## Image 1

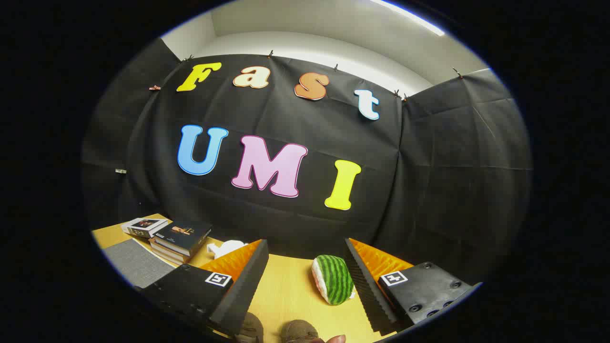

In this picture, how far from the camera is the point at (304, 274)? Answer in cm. 52.3 cm or so.
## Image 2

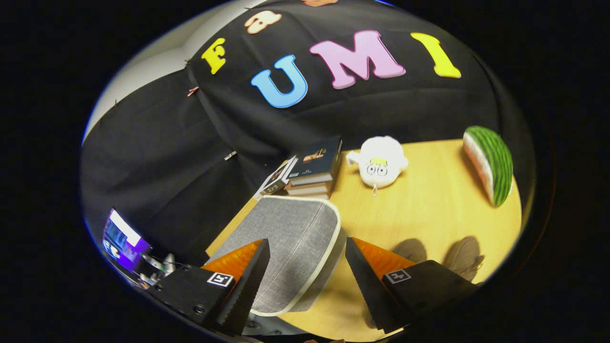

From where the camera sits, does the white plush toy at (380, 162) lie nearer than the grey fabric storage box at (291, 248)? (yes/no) No.
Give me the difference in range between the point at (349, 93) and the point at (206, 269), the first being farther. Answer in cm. It's 52.6 cm farther away.
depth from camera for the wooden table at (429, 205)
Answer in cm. 31.8 cm from the camera.
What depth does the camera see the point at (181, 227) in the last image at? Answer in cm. Maybe 71.2 cm.
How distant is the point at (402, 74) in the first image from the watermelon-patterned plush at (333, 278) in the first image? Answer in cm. It's about 188.4 cm.
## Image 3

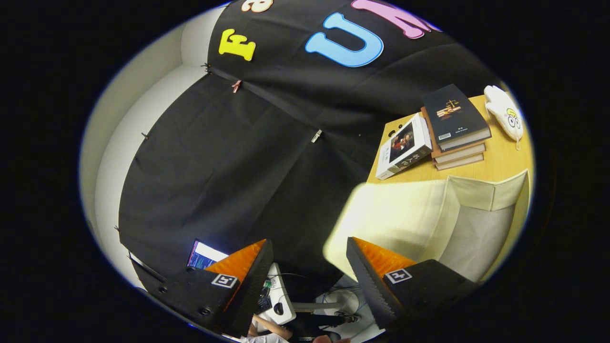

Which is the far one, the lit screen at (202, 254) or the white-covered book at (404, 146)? The lit screen, by depth.
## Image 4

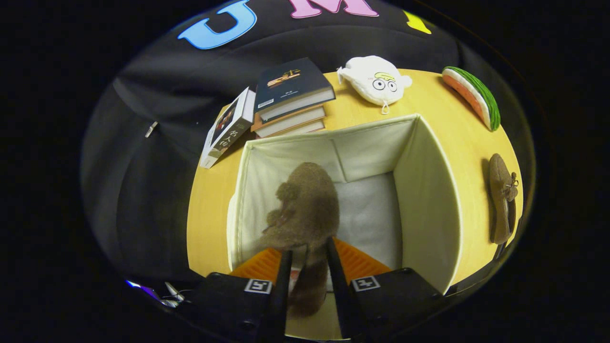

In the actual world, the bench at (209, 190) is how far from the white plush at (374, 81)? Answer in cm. Approximately 55.6 cm.
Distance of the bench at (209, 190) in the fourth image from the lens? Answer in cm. The camera is 40.7 cm from the bench at (209, 190) in the fourth image.
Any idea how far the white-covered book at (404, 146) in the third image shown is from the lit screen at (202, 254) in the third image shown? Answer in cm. Roughly 100.1 cm.
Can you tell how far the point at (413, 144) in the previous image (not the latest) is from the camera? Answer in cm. About 37.8 cm.
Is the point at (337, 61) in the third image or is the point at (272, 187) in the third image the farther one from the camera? The point at (272, 187) in the third image is farther.
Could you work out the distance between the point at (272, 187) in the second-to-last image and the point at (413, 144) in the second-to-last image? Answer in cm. I'd say 70.4 cm.
